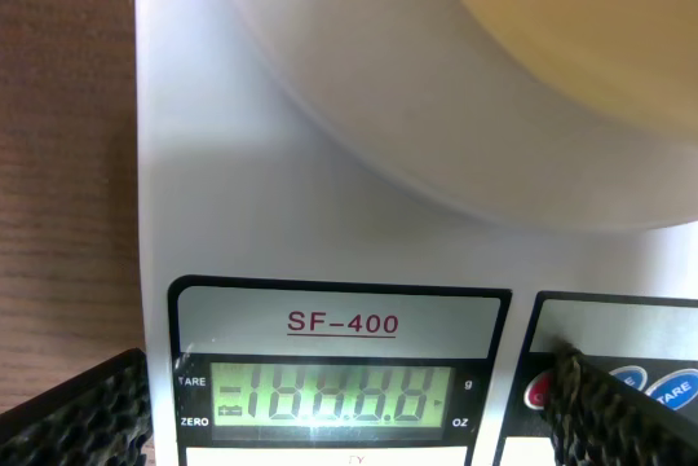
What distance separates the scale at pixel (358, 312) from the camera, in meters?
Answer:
about 0.084 meters
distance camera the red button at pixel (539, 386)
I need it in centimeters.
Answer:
about 9.5 centimeters
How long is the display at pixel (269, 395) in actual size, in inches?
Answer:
about 2.0 inches
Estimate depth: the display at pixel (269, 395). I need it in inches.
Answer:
about 3.5 inches
